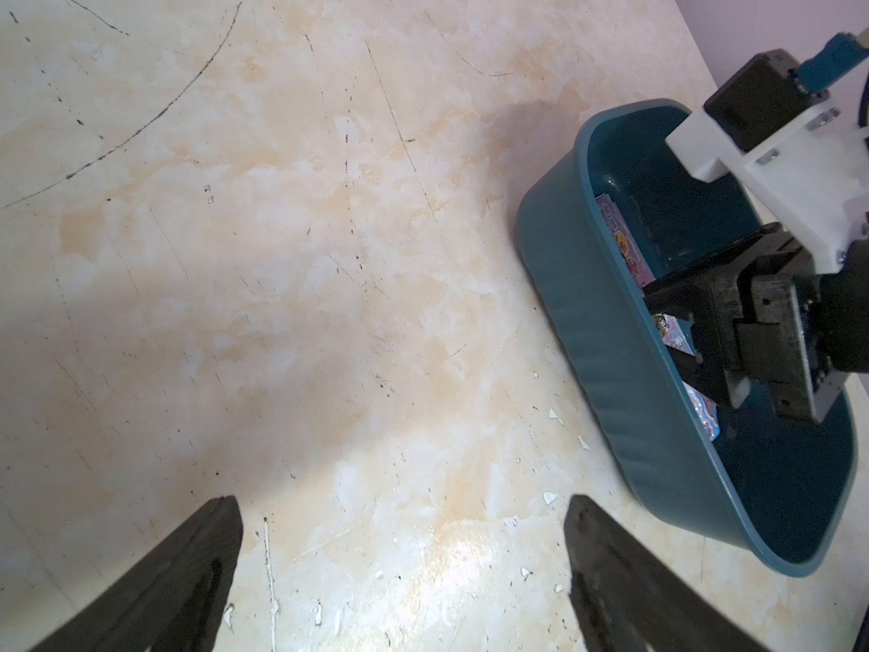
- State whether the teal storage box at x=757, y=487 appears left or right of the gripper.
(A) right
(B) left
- (A) right
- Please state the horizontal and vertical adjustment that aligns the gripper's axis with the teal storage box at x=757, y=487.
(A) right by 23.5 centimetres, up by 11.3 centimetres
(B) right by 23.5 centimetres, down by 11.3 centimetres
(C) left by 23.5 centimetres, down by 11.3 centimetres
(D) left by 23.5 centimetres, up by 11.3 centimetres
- (B) right by 23.5 centimetres, down by 11.3 centimetres
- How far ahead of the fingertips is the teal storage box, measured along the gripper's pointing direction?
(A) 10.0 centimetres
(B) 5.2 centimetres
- (A) 10.0 centimetres
